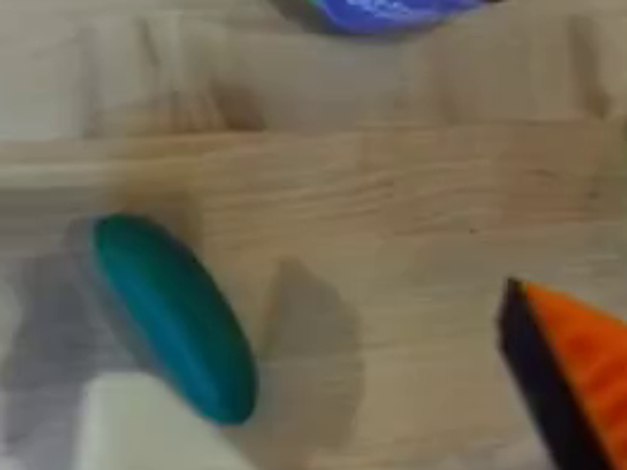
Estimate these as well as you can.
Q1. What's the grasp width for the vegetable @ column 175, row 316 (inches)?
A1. 1.3

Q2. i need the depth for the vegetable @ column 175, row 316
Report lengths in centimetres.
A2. 30.9

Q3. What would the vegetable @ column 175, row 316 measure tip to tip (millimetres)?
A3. 88

